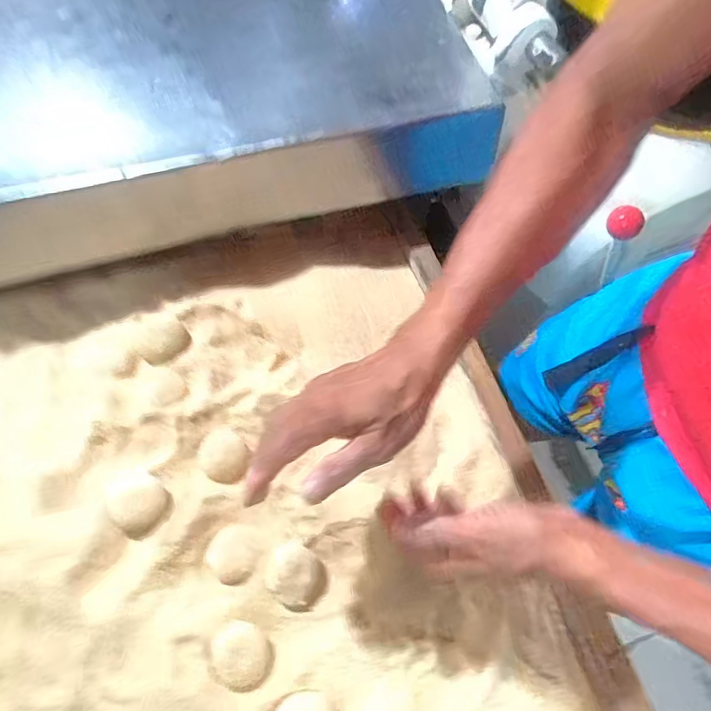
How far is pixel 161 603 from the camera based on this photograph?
453 millimetres

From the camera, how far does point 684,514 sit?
16.35 inches

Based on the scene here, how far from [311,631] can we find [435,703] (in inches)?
4.90

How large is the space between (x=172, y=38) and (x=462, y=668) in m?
0.711

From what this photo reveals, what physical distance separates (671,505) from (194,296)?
0.514 m

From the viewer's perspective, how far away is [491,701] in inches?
17.56

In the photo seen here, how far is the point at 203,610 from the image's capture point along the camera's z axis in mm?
452

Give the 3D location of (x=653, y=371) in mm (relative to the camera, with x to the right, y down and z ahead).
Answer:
(251, 14, 420)

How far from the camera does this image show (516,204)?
0.329 m

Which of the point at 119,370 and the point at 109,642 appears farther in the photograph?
the point at 119,370

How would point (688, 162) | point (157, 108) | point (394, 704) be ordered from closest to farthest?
point (394, 704), point (157, 108), point (688, 162)

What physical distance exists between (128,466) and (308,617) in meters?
0.231

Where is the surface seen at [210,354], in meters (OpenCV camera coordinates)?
(-0.161, -0.001, 0.554)

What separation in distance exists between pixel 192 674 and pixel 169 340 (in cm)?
32.4

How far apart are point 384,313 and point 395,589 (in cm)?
28.9

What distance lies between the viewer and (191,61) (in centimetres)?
53.9

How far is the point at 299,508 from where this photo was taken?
0.485m

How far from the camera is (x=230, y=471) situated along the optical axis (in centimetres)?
51.0

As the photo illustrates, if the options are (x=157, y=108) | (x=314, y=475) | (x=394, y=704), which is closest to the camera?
(x=314, y=475)

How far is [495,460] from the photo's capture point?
519 mm

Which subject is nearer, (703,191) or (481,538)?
(481,538)

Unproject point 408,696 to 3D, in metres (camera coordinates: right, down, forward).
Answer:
(0.047, 0.302, 0.441)

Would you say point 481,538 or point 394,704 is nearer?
point 481,538
